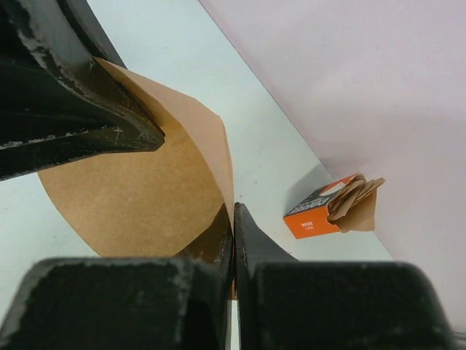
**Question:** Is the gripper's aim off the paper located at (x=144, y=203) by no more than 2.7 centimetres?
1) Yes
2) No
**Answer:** 2

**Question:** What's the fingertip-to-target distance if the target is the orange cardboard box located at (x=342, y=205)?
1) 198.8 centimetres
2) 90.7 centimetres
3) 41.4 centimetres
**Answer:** 3

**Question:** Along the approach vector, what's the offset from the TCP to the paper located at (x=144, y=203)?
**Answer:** 1.3 centimetres

